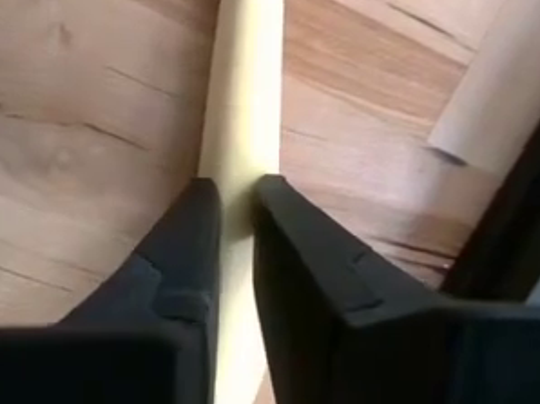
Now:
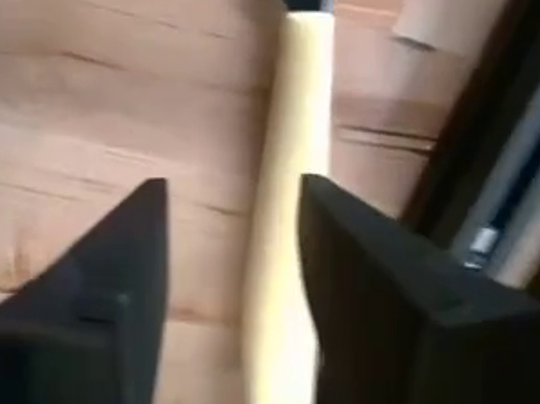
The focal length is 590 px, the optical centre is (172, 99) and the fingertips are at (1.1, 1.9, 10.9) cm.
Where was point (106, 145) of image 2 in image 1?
[110, 231]
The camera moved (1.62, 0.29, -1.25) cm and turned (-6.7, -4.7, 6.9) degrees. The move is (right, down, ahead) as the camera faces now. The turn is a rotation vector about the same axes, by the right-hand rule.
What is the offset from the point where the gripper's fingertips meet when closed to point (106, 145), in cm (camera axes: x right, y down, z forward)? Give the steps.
Same point in image 1: (110, 231)
Lens distortion: small
Without the rotation = (110, 231) rotated by (6.7, 4.7, -6.9) degrees = (171, 163)
Disparity in x = 171 − 106 = 65 px
Pixels from centre = 171 − 172 = -1 px
Depth = (focal length × move right − pixels from centre × move ahead) / disparity = (590 × 1.62 − (-1) × (-1.25)) / 65 = (955.8 − 1.25) / 65 = 954.55 / 65 = 14.7 cm
Right of the camera = (x − centre x) × depth / focal length = (106 − 172) × 14.7 / 590 = -1.6 cm
Down from the camera = (y − centre y) × depth / focal length = (145 − 99) × 14.7 / 590 = 1.1 cm
From the fingertips = (right, down, depth) − fingertips = (-1.6, 1.1, 14.7) − (1.1, 1.9, 10.9) = (-2.7, -0.8, 3.8) cm
If I closed now, would that point be between the fingertips? no
